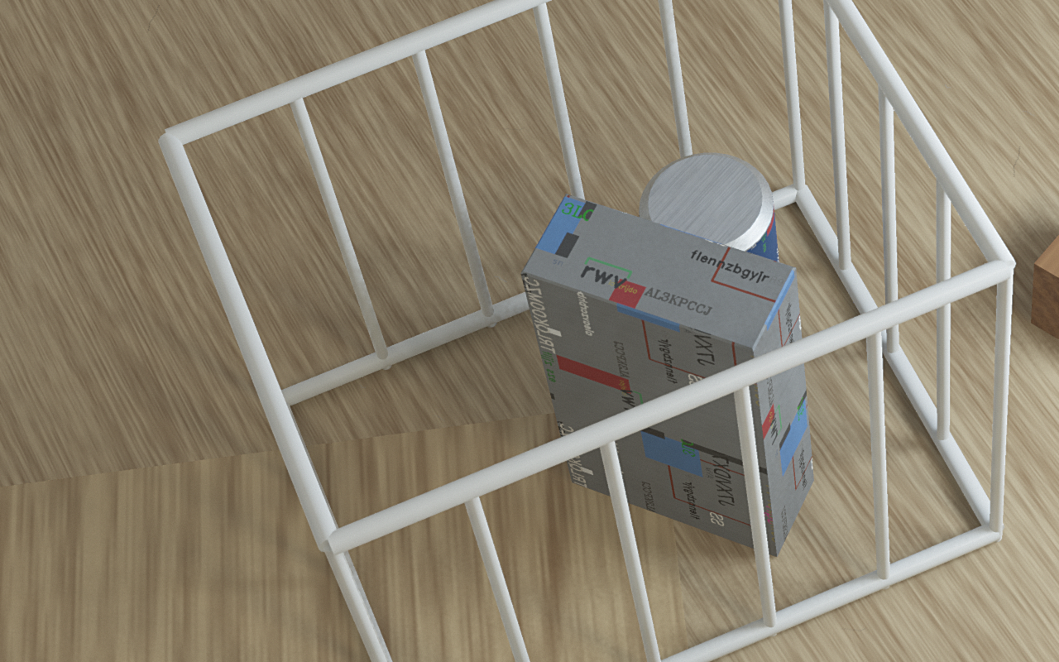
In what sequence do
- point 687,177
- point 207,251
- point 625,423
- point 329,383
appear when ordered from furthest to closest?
1. point 329,383
2. point 687,177
3. point 207,251
4. point 625,423

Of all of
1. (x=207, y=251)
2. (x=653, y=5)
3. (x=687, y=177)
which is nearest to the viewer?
(x=207, y=251)

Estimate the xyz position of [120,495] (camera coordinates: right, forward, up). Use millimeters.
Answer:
(-180, 1131, -72)

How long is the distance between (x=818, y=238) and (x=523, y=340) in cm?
13.9

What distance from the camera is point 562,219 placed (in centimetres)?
97.8

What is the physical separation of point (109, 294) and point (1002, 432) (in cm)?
43.1

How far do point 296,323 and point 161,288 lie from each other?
70 mm

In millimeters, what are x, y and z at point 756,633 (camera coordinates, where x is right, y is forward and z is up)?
(92, 1044, -123)

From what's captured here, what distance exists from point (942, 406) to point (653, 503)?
12.7 cm

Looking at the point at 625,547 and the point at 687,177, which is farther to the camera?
the point at 687,177

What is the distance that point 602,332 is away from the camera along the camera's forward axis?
3.206 feet

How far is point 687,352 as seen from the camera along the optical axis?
3.149 feet

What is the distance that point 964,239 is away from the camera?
3.754 ft

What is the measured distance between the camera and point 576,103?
1215 mm

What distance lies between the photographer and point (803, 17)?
1224mm

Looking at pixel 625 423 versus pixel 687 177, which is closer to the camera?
pixel 625 423

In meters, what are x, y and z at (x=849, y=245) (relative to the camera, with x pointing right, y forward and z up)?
(0.139, 1.119, 0.037)

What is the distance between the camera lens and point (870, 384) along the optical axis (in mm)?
923

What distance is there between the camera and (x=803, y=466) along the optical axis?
106.3 cm

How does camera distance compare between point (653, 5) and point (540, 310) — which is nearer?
point (540, 310)

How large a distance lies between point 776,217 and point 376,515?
1.158 ft

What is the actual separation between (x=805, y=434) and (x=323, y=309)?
9.66 inches

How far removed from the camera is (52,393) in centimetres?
116.5
